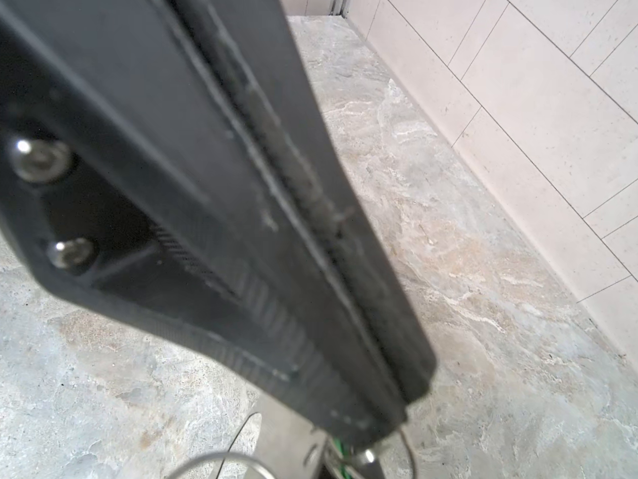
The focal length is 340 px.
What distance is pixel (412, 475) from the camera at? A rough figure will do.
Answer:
31 cm
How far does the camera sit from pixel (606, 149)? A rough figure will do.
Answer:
45 cm
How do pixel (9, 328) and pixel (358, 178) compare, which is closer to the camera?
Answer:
pixel (9, 328)
